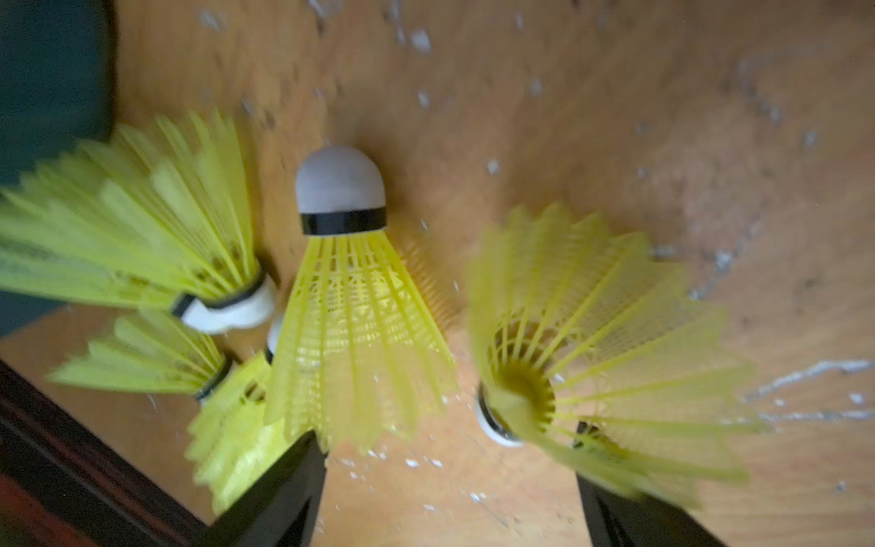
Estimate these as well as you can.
Prompt: How far does the hand have to reach forward to get level with the shuttlecock at (126, 223), in centimetres?
Response: 4.3 cm

Prompt: Exercise: find the lateral displacement from the fingertips to the shuttlecock at (126, 223). (Unit: centimetres)
Response: left: 11.5 cm

